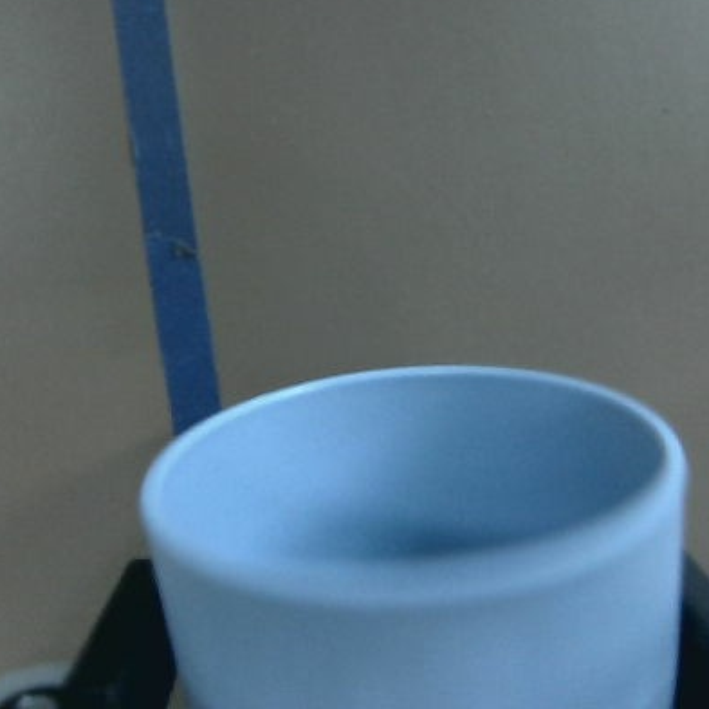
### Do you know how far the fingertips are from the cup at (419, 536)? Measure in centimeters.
1.5 cm

